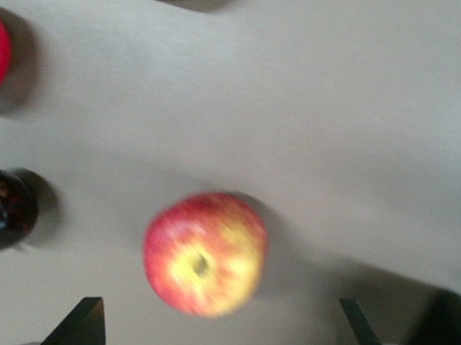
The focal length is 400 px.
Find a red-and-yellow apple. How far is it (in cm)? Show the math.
Location: (205, 254)
Edge pixels: (205, 194), (205, 317)
Span in pixels = 317 - 194 = 123 px
Real span ~ 7.1 cm
Depth = focal length * real span / span in pixels = 400 * 7.1 / 123 = 23.1 cm
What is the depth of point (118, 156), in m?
0.283
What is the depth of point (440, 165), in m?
0.248
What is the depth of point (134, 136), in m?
0.278
